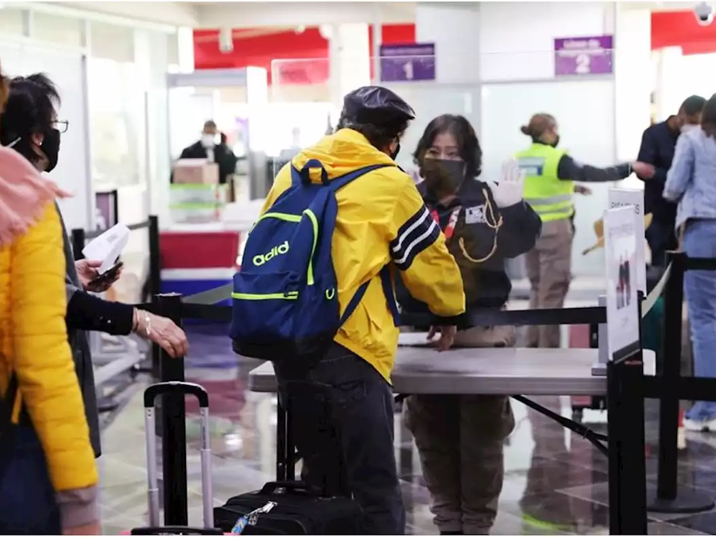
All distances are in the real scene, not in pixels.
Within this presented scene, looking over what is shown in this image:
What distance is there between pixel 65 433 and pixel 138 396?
5.24 m

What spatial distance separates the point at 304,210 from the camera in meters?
2.95

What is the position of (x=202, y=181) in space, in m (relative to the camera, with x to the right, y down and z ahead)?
(-1.39, -0.78, 10.38)

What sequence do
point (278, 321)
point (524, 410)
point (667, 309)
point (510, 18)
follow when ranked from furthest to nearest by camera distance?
point (510, 18) > point (524, 410) > point (667, 309) > point (278, 321)

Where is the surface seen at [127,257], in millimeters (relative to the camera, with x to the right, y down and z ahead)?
(-2013, -98, 10098)

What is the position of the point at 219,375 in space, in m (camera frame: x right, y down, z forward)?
(-0.93, 0.72, 7.77)

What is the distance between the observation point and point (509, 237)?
3.86 metres

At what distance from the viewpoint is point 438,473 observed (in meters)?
3.83

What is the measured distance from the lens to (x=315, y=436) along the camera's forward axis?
295 centimetres

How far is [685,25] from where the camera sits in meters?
16.7

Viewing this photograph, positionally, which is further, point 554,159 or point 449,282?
point 554,159

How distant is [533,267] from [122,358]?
2751 mm

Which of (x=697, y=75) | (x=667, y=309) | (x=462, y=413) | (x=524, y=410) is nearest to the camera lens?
(x=462, y=413)

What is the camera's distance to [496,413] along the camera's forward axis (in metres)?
3.70

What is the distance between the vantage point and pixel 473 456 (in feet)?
12.3

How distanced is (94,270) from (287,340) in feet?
1.78

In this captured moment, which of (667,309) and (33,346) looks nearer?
(33,346)

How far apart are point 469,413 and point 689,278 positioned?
2566mm

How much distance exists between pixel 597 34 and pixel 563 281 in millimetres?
3503

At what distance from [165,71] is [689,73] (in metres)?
7.64

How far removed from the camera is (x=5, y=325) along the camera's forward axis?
6.43 ft

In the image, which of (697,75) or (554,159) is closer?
(554,159)

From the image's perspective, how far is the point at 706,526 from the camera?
446 centimetres
